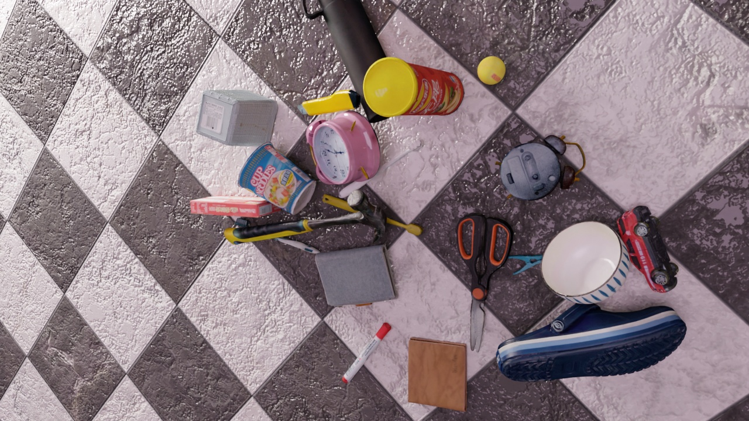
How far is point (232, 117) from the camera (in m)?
0.897
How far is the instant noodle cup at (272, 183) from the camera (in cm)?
93.9
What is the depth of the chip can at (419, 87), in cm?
74.6
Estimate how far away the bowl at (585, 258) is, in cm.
74.8
